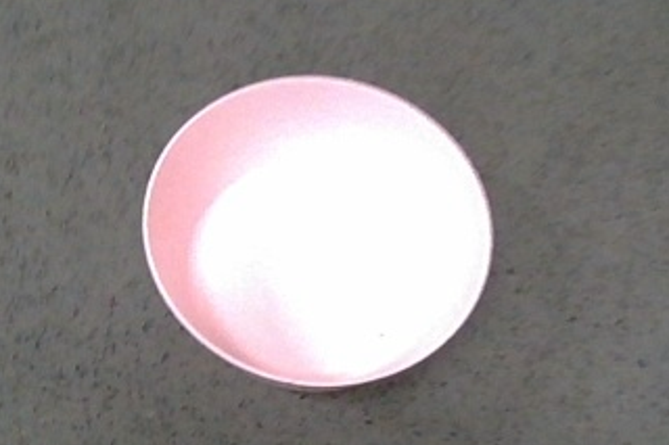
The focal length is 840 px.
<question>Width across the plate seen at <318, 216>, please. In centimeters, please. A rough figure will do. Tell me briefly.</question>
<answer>The width of the plate seen at <318, 216> is 12 cm.</answer>
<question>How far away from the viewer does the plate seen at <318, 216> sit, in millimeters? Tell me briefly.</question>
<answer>The plate seen at <318, 216> has a depth from the camera of 338 mm.</answer>
